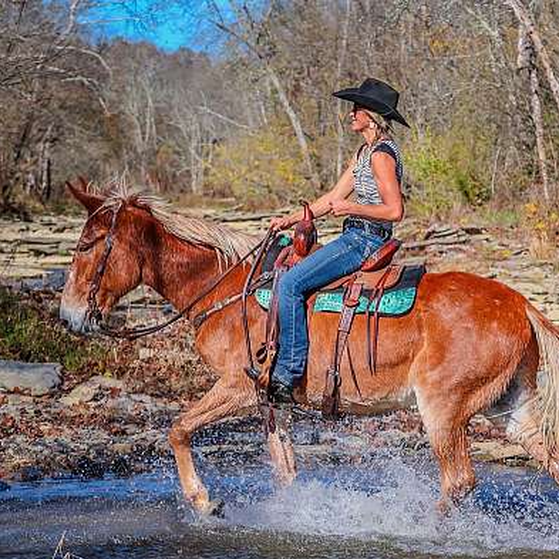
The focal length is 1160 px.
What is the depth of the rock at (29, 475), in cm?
980.5
